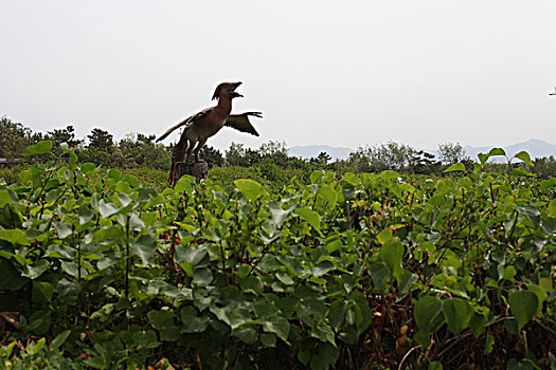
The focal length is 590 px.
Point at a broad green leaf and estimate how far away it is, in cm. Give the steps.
Position in the image: (523, 306)
Edge pixels: (522, 291), (522, 327)
Size in the image = 327 - 291 = 36 px
Actual size ≈ 8.0 cm
Depth = focal length * actual size / size in the image = 590 * 8.0 / 36 = 131.1 cm
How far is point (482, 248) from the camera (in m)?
1.391
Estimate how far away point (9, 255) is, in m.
1.329
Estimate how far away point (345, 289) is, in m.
1.352
